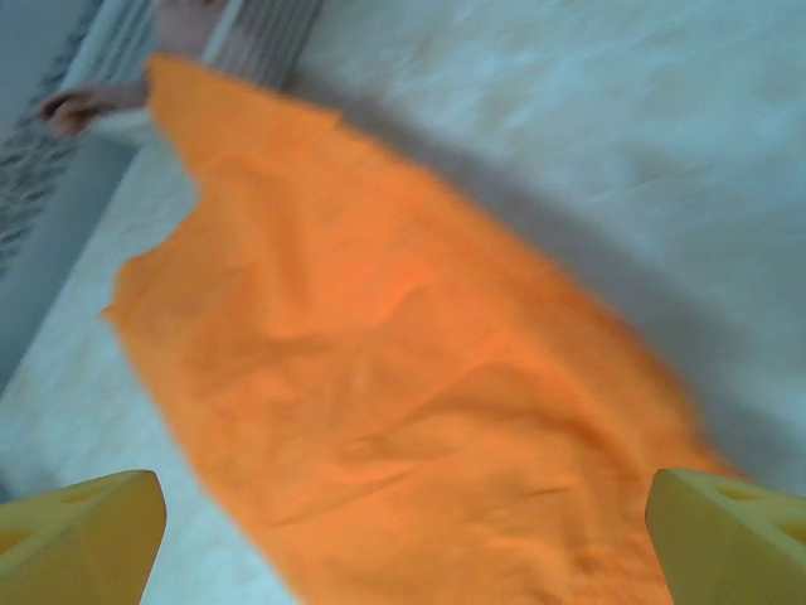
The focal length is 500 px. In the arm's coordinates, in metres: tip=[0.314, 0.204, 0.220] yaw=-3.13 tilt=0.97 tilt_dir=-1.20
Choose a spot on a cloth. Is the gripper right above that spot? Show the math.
Cloth: at (423, 421)
Where the gripper would land: (565, 517)
Error right in the picture ≈ -0.078 m
Error up in the picture ≈ 0.055 m
Picture right, in the arm's axes = (cos(yaw), sin(yaw)) = (cos(-3.13), sin(-3.13)) = (-1.000, -0.012)
Picture up, in the arm's axes = (-sin(yaw), cos(yaw)) = (0.012, -1.000)
Move = error right × picture right + error up × picture up = -0.078 × (-1.000, -0.012) + 0.055 × (0.012, -1.000) = (0.079, -0.054) m
New position = tip + move = (0.314, 0.204) + (0.079, -0.054) = (0.393, 0.150) m
Length of the move = √(0.079² + (-0.054)²) = 0.096 m
Lined up (within 0.02 m)? 0.096 ≥ 0.02, so no
